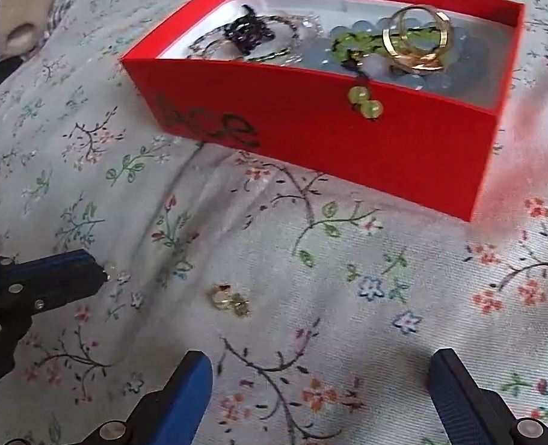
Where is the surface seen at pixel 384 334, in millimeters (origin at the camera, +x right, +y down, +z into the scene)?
(37, 38, 117)

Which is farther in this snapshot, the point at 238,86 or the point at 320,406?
the point at 238,86

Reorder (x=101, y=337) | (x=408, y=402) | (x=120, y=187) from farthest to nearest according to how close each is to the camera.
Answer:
(x=120, y=187) > (x=101, y=337) > (x=408, y=402)

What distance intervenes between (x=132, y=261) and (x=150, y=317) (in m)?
0.037

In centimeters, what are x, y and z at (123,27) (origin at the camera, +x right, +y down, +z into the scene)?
(-17.4, -22.1, 35.5)

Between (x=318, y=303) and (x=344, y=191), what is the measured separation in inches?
1.89

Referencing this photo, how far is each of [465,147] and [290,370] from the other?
9.2 cm

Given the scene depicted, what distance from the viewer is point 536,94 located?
0.155 meters

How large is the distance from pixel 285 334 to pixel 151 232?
89 mm

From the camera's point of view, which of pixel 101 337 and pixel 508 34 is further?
pixel 101 337

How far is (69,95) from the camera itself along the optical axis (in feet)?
0.966

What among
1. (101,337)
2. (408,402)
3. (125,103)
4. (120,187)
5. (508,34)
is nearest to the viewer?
(408,402)

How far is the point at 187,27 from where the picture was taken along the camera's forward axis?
0.634ft

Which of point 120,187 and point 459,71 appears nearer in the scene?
point 459,71

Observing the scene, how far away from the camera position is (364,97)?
0.342 feet

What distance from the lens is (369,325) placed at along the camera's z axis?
12.0cm

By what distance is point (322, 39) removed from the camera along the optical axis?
0.156m

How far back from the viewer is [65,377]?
0.471 feet

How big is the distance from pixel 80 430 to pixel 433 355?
146mm

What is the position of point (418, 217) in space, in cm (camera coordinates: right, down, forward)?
(5.4, -0.3, 13.3)

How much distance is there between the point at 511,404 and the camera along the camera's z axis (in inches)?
3.57

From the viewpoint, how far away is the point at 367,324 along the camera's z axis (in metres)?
0.121

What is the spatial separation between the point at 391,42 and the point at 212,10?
0.124 m
